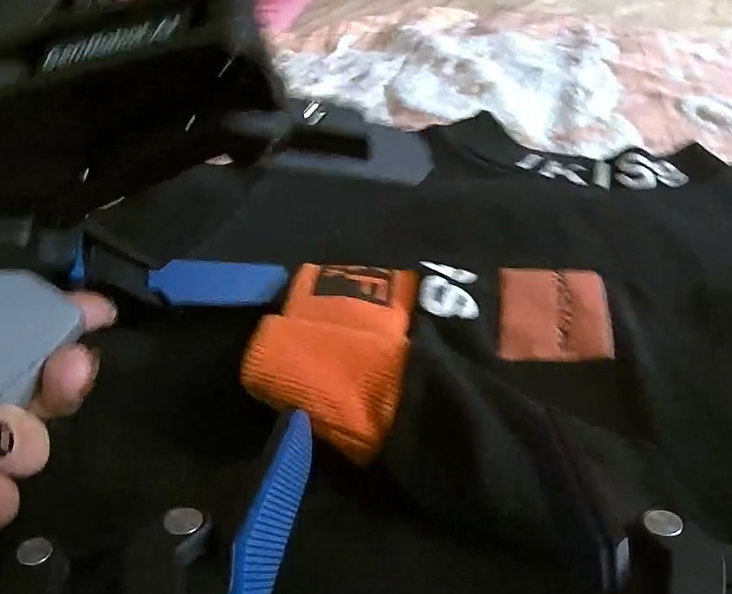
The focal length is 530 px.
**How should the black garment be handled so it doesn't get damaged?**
Grip gently, don't yank it

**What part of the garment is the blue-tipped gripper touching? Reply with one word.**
Cuff

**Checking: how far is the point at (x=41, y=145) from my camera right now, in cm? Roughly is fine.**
I'd say 9 centimetres.

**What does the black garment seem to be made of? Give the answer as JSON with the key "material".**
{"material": "fabric"}

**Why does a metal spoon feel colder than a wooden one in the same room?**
Metal conducts heat away from your hand faster than wood does.

